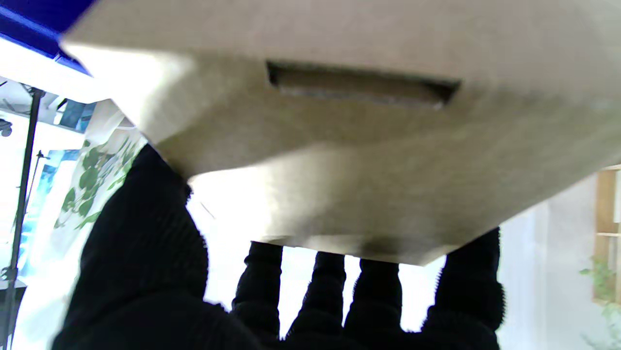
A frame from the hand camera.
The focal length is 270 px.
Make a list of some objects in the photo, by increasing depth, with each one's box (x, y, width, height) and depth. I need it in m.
1. green leafy plant: [580, 258, 41, 92], 0.421 m
2. green leafy plant: [54, 137, 83, 92], 0.816 m

